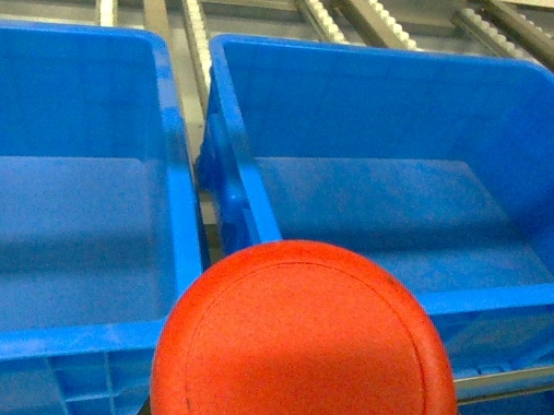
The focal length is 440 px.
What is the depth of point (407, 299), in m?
0.07
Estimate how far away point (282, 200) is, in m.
0.53
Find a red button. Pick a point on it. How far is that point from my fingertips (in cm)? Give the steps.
Where the fingertips would meet: pixel (275, 321), depth ≈ 10.0 cm
Red button: pixel (304, 360), depth ≈ 6.6 cm
Forward = object depth - fingertip depth = 6.6 - 10.0 = -3.4 cm
Right of the fingertips ≈ 0.1 cm
Down from the fingertips ≈ -0.2 cm
Total distance = sqrt(forward^2 + right^2 + down^2) = sqrt((-3.4)^2 + 0.1^2 + (-0.2)^2) = 3.4 cm
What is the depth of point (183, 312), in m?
0.07
